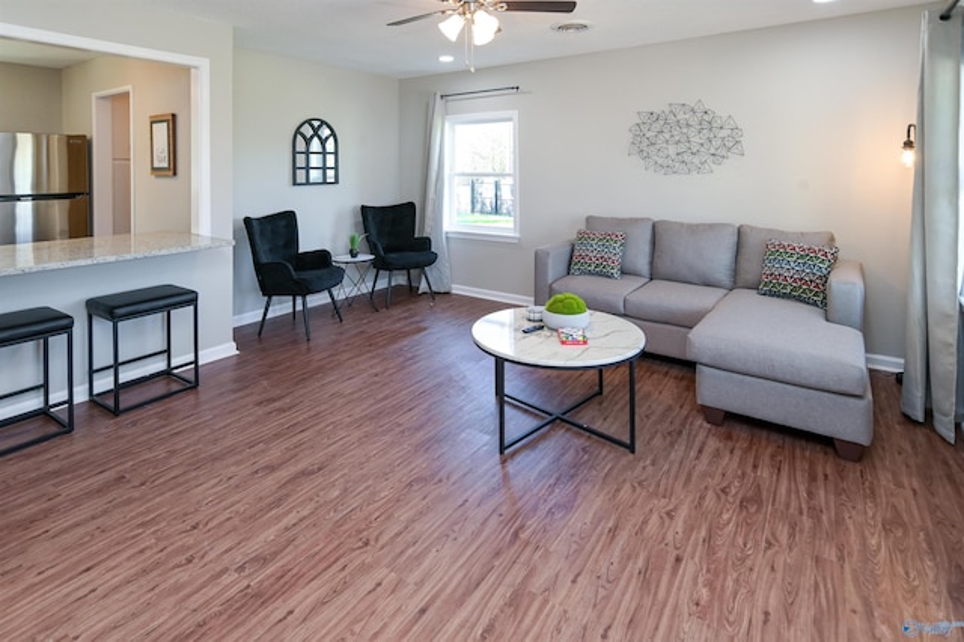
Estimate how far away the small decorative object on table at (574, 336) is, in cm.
310.7
